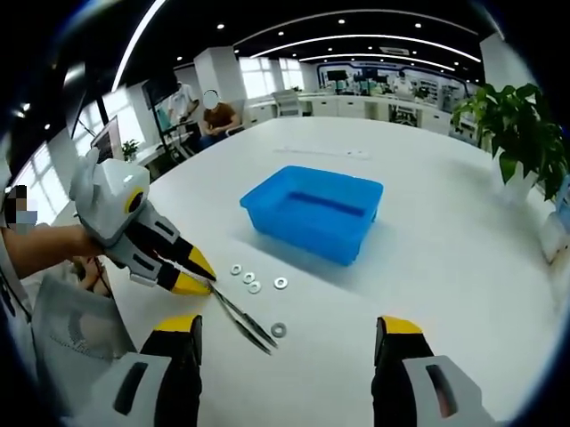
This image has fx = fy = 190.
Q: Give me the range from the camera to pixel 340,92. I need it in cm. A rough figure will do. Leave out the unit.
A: 298
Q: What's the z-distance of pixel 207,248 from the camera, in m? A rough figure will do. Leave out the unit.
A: 0.27
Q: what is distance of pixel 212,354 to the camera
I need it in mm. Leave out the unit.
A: 151
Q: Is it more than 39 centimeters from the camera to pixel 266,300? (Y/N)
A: N.
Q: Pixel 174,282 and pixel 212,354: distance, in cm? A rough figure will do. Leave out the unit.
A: 9
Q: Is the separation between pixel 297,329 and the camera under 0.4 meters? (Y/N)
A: Y.
